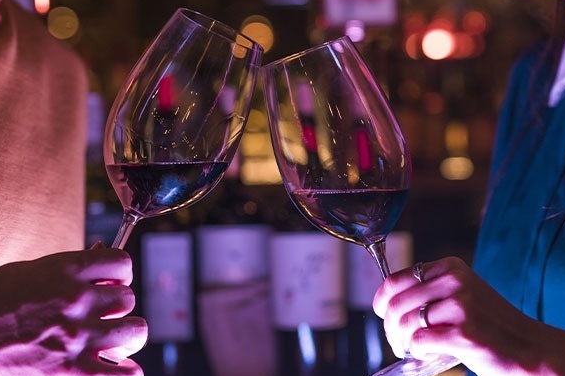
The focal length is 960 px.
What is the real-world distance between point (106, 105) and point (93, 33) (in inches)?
51.6

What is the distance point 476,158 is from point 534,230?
1150 millimetres

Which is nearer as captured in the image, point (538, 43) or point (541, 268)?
point (541, 268)

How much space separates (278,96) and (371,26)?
1.09m

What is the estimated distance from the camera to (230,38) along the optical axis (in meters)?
0.92

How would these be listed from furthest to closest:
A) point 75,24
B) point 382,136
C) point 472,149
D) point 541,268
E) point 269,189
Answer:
1. point 75,24
2. point 472,149
3. point 269,189
4. point 541,268
5. point 382,136

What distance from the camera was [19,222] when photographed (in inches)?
41.8

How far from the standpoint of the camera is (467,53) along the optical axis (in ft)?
8.35

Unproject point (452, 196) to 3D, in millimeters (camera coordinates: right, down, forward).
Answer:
(433, 21, 2434)

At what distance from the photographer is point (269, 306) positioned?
159 centimetres

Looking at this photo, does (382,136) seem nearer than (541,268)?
Yes

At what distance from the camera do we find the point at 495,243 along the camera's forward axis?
125cm

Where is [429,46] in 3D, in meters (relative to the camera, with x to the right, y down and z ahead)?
(0.37, -0.36, 2.41)

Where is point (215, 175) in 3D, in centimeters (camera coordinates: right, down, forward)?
(-6, -1, 92)

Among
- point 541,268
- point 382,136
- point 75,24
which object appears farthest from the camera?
point 75,24

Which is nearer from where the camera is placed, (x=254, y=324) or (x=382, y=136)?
(x=382, y=136)

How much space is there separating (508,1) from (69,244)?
69.6 inches

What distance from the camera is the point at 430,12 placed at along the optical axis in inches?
103

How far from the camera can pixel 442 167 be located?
2.34m

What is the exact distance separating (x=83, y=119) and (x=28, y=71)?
111mm

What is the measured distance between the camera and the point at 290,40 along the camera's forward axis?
335 cm

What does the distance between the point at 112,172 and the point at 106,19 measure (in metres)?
2.50

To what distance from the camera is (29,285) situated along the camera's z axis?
2.58 ft
